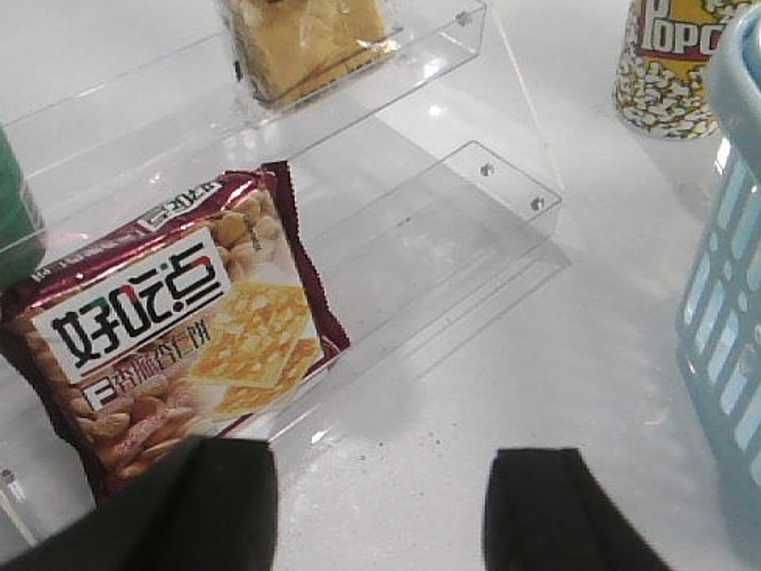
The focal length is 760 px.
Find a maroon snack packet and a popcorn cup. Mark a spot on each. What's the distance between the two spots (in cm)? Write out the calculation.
Maroon snack packet: pixel (186, 325), depth ≈ 33.9 cm
Popcorn cup: pixel (677, 16), depth ≈ 49.0 cm
Gap in the image plane ≈ 33.5 cm
Depth gap = 49.0 − 33.9 = 15.1 cm
Distance = √(gap in the image plane² + depth gap²) = √(33.5² + 15.1²) = 36.7 cm
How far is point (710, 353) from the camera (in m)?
0.394
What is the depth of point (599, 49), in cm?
63.4
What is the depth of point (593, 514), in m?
0.097
